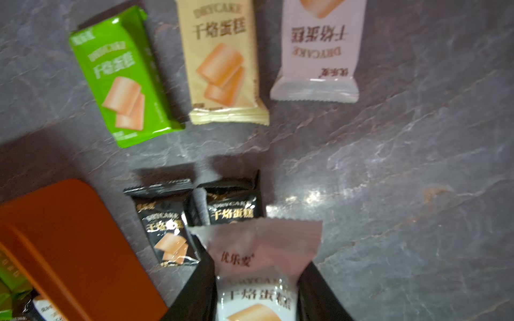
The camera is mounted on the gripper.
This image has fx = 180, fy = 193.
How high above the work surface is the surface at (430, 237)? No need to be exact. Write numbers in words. Zero inches
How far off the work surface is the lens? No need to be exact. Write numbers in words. Five inches
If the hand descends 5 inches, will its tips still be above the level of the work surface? No
